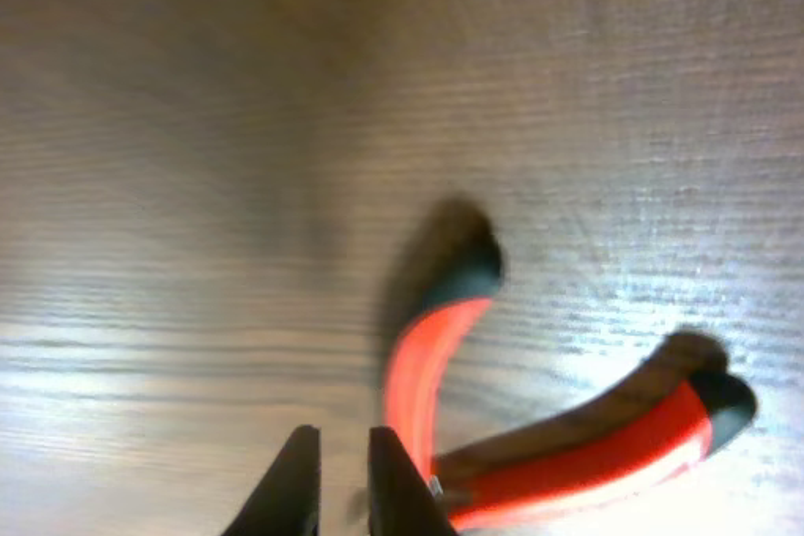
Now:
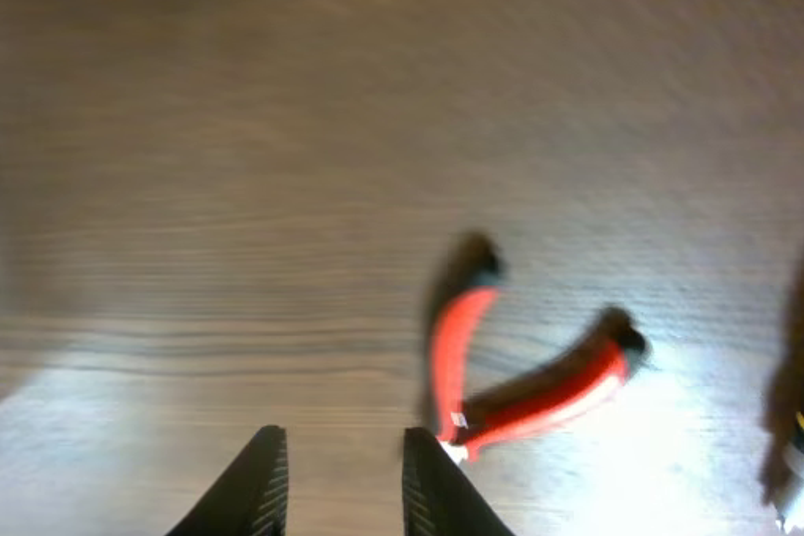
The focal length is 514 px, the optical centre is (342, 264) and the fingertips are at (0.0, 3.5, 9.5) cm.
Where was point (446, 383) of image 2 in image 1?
[411, 429]
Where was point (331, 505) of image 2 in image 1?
out of view
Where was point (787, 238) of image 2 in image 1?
out of view
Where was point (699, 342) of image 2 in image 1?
out of view
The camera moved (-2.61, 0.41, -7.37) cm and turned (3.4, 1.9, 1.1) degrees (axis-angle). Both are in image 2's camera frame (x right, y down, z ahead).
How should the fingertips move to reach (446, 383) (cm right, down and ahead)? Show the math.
In image 1: (411, 429)
Lens distortion: small
Corrected for the turn = (411, 429) rotated by (-3.4, -1.9, -1.1) degrees = (398, 461)
Shift in y = 461 - 383 = 78 px
Pixels from centre = 461 - 264 = 197 px
Depth = (focal length * move down - pixels from centre * move ahead) / shift = (514 * 0.41 - 197 * (-7.37)) / 78 = (210.74 - (-1451.89)) / 78 = 1662.63 / 78 = 21.3 cm
Right of the camera = (x - centre x) * depth / focal length = (446 - 342) * 21.3 / 514 = 4.3 cm
Down from the camera = (y - centre y) * depth / focal length = (383 - 264) * 21.3 / 514 = 4.9 cm
Offset = (right, down, depth) - fingertips = (4.3, 4.9, 21.3) - (0.0, 3.5, 9.5) = (4.3, 1.4, 11.8) cm
Would the fingertips close on that exact spot? no
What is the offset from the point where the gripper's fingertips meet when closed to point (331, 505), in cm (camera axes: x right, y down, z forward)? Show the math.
In image 1: out of view, so can't triangulate
Estimated depth: about 24.7 cm
Right of the camera = (x - centre x) * depth / focal length = (331 - 342) * 24.7 / 514 = -0.5 cm
Down from the camera = (y - centre y) * depth / focal length = (505 - 264) * 24.7 / 514 = 11.6 cm
Offset = (right, down, depth) - fingertips = (-0.5, 11.6, 24.7) - (0.0, 3.5, 9.5) = (-0.5, 8.1, 15.2) cm
Would the fingertips close on that exact spot? no
